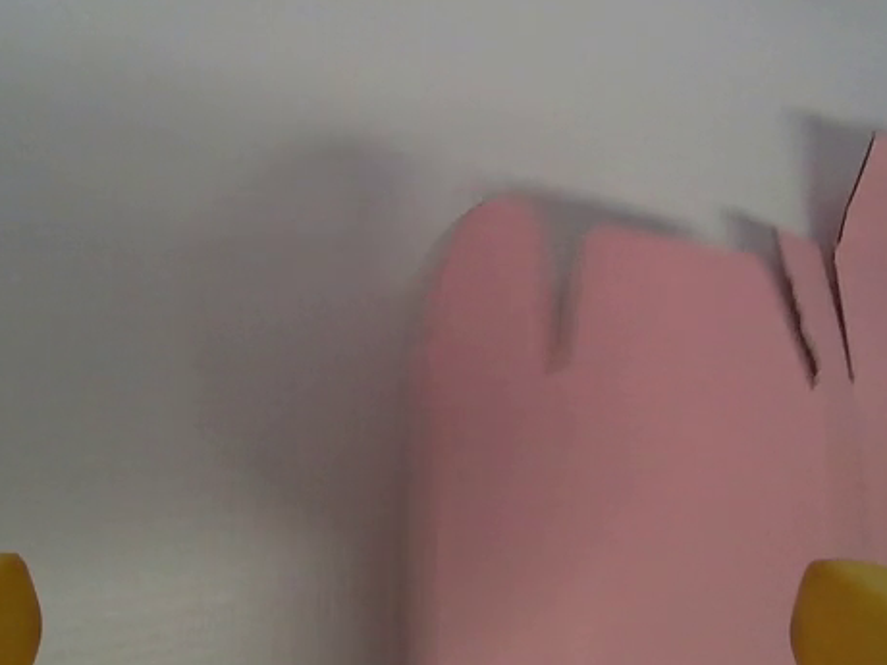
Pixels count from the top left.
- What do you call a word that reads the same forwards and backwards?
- A palindrome
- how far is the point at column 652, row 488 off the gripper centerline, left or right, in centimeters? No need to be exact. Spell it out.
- Six centimetres to the right
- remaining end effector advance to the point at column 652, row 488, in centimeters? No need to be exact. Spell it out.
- Ten centimetres
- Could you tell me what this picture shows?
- A blurry close-up shows a pink, sheet-like item with slits along its edge on a pale surface, with yellow gripper tips at the lower corners.
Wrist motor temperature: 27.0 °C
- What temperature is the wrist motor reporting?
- 27.0 °C
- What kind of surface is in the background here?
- It is a plain, pale grey or whitish surface.
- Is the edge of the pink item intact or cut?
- Cut, with several slits
